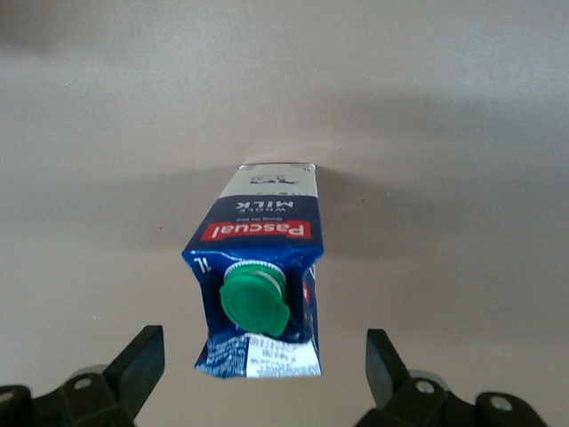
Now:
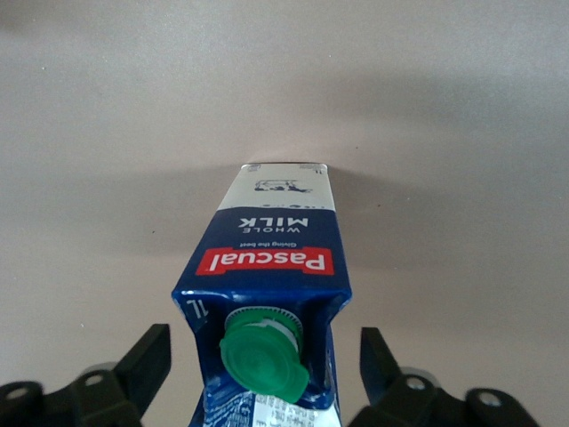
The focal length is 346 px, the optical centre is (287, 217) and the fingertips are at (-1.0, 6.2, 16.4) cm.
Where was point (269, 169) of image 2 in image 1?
[263, 168]
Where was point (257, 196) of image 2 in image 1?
[252, 187]
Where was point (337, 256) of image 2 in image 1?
[314, 226]
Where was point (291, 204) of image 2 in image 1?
[280, 192]
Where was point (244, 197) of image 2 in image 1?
[240, 188]
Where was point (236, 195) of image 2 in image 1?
[234, 187]
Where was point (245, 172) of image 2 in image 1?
[243, 170]
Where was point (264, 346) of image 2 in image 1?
[255, 290]
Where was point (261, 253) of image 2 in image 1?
[253, 225]
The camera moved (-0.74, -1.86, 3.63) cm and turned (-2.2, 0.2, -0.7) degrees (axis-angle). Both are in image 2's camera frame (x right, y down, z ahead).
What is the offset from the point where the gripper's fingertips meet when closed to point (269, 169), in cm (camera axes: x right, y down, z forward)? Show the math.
Match in image 1: (263, 168)
Lens distortion: small
Without the rotation = (263, 168) rotated by (2.2, -0.2, 0.7) degrees = (262, 154)
Disparity in y = 154 − 169 = -15 px
Pixels from centre = 154 − 217 = -63 px
Depth = (focal length × move down − pixels from centre × move ahead) / disparity = (346 × (-1.86) − (-63) × 3.63) / (-15) = (-643.56 − (-228.69)) / (-15) = -414.87 / (-15) = 27.7 cm
Right of the camera = (x − centre x) × depth / focal length = (269 − 287) × 27.7 / 346 = -1.4 cm
Down from the camera = (y − centre y) × depth / focal length = (169 − 217) × 27.7 / 346 = -3.8 cm
Offset = (right, down, depth) − fingertips = (-1.4, -3.8, 27.7) − (-1.0, 6.2, 16.4) = (-0.4, -10.0, 11.3) cm
If I closed now, would that point be between the fingertips? no
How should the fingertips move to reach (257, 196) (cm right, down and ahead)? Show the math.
Match in image 1: (252, 187)
Lens distortion: small
Without the rotation = (252, 187) rotated by (2.2, -0.2, 0.7) degrees = (251, 173)
Disparity in y = 173 − 196 = -23 px
Pixels from centre = 173 − 217 = -44 px
Depth = (focal length × move down − pixels from centre × move ahead) / disparity = (346 × (-1.86) − (-44) × 3.63) / (-23) = (-643.56 − (-159.72)) / (-23) = -483.84 / (-23) = 21.0 cm
Right of the camera = (x − centre x) × depth / focal length = (257 − 287) × 21.0 / 346 = -1.8 cm
Down from the camera = (y − centre y) × depth / focal length = (196 − 217) × 21.0 / 346 = -1.3 cm
Offset = (right, down, depth) − fingertips = (-1.8, -1.3, 21.0) − (-1.0, 6.2, 16.4) = (-0.8, -7.5, 4.6) cm
If I closed now, would that point be between the fingertips? no
